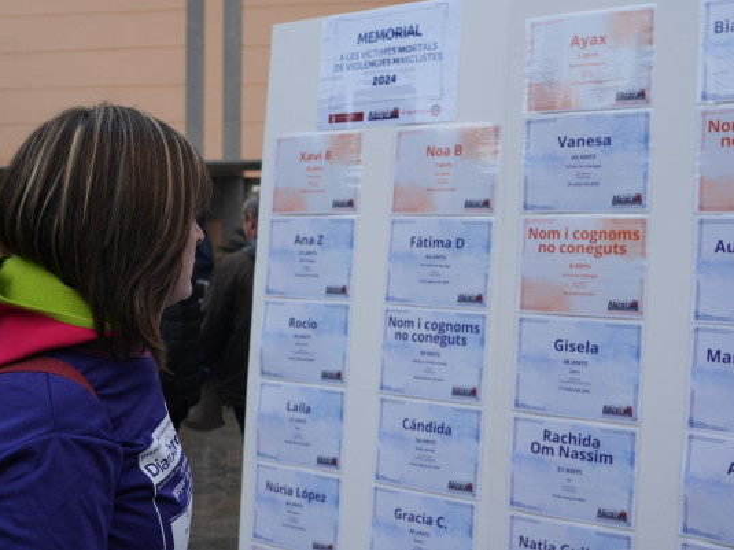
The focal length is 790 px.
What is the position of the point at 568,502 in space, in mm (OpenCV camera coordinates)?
(527, 595, 2069)

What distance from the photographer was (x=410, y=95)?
7.80 ft

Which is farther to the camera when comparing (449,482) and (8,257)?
(449,482)

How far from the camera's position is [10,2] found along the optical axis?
11472mm

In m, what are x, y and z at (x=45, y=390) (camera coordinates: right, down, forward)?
(-0.39, 0.14, 0.95)

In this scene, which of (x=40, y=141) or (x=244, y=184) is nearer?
(x=40, y=141)

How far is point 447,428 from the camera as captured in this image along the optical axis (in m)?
2.27

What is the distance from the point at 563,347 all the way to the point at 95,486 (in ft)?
4.65

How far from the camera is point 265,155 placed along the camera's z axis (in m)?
2.67

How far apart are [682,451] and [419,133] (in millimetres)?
1130

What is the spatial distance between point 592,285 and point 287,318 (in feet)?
3.25

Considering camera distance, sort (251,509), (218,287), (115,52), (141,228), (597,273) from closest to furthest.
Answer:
(141,228) → (597,273) → (251,509) → (218,287) → (115,52)

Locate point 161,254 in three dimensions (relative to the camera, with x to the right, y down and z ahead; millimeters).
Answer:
(-288, -29, 1107)

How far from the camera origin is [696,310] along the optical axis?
1.90 metres

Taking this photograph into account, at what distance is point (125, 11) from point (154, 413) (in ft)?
36.4

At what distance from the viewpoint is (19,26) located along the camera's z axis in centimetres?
1143

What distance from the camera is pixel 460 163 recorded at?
2272 mm

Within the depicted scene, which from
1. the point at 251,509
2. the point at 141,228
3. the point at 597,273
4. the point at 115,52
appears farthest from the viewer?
the point at 115,52

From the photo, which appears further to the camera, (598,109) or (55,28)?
(55,28)

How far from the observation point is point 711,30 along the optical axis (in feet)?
6.25

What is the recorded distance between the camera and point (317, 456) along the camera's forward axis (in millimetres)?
2474

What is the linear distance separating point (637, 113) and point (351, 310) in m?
0.99

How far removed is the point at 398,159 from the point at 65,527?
1.66 m
